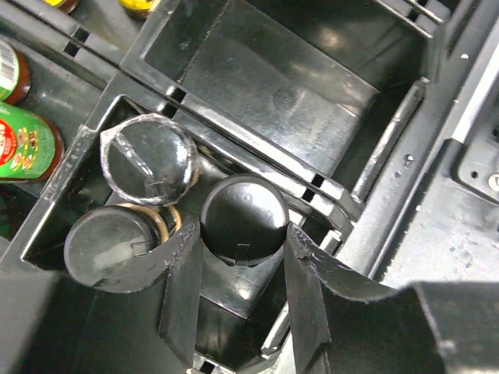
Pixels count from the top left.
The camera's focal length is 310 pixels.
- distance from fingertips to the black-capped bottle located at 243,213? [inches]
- roughly 0.7 in
